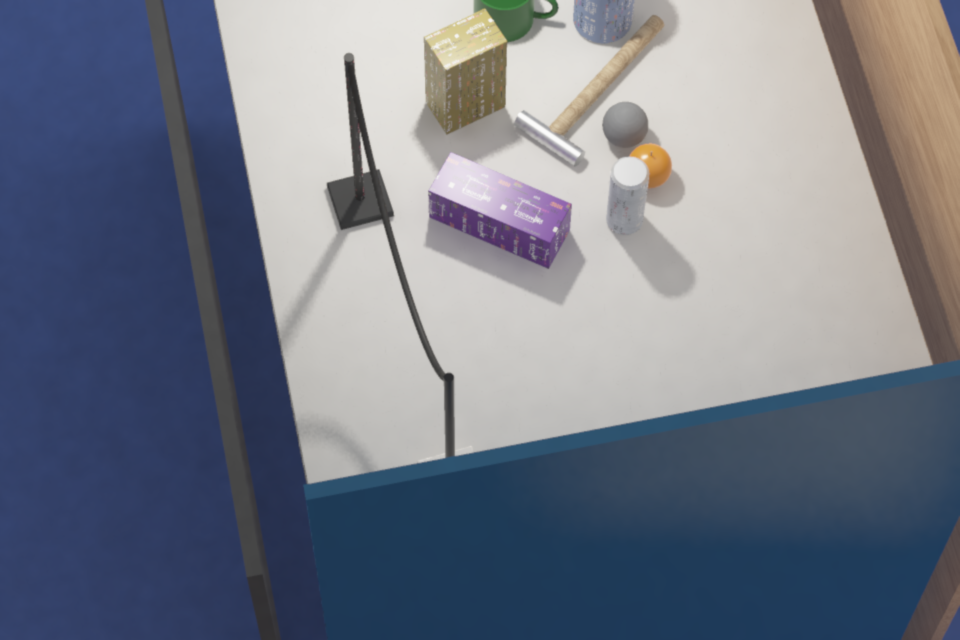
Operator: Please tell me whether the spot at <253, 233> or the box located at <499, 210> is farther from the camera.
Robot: The spot at <253, 233>.
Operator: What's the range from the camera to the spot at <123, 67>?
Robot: Approx. 4.6 meters.
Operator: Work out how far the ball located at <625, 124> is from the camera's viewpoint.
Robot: Approx. 3.4 meters.
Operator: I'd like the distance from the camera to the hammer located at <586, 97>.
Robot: Approx. 3.5 meters.
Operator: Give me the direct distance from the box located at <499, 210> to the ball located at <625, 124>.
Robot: Approx. 0.2 meters.
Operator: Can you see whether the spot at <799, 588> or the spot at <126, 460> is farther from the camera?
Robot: The spot at <126, 460>.
